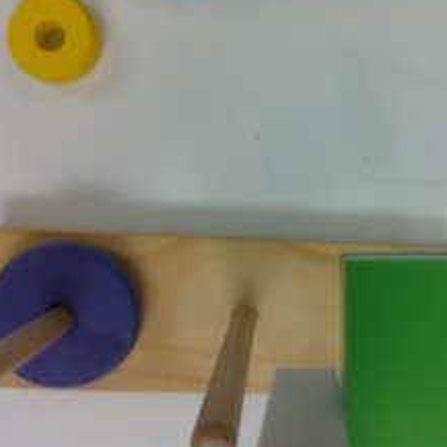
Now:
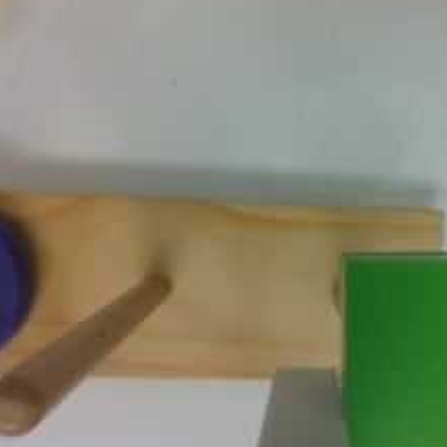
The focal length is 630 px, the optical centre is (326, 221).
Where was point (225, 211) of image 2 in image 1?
[304, 250]
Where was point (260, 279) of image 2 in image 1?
[333, 308]
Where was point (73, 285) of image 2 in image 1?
[173, 314]
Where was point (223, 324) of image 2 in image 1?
[301, 347]
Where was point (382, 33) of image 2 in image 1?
[438, 92]
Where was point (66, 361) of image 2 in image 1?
[233, 402]
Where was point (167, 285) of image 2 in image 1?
[255, 314]
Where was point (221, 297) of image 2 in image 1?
[299, 324]
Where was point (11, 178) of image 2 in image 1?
[116, 219]
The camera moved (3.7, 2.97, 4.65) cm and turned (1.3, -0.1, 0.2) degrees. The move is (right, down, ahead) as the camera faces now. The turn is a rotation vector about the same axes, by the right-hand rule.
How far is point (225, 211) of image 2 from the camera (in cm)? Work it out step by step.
Match in image 1: (304, 250)
Lens distortion: small
Without the rotation = (304, 250) rotated by (-1.3, 0.1, -0.2) degrees = (305, 264)
Parallax in x = 305 - 225 = 80 px
Pixels from centre = 305 - 326 = -21 px
Depth = (focal length * move right - pixels from centre * move ahead) / parallax = (630 * 3.7 - (-21) * 4.65) / 80 = (2331 - (-97.65)) / 80 = 2428.65 / 80 = 30.4 cm
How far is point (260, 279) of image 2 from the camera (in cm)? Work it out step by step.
Match in image 1: (333, 308)
Lens distortion: small
Without the rotation = (333, 308) rotated by (-1.3, 0.1, -0.2) degrees = (334, 323)
Parallax in x = 334 - 260 = 74 px
Pixels from centre = 334 - 326 = 8 px
Depth = (focal length * move right - pixels from centre * move ahead) / parallax = (630 * 3.7 - 8 * 4.65) / 74 = (2331 - 37.2) / 74 = 2293.8 / 74 = 31.0 cm
